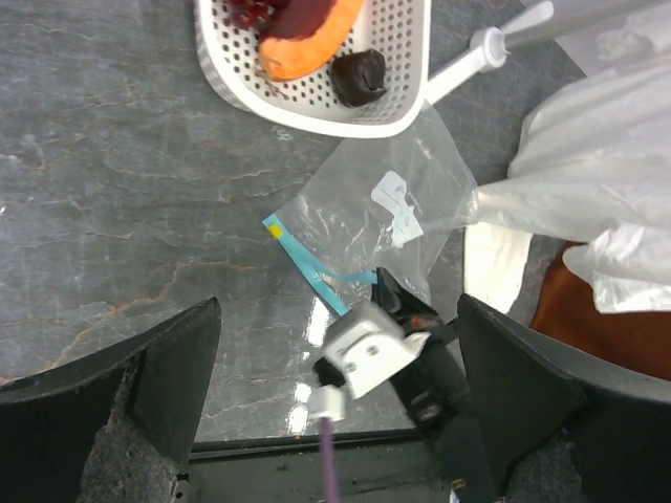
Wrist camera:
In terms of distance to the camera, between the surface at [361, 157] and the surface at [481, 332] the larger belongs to the surface at [361, 157].
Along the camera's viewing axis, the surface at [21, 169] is 30.8 centimetres out.
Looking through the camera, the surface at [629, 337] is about 65.5 centimetres away.
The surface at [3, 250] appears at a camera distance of 30.7 centimetres.
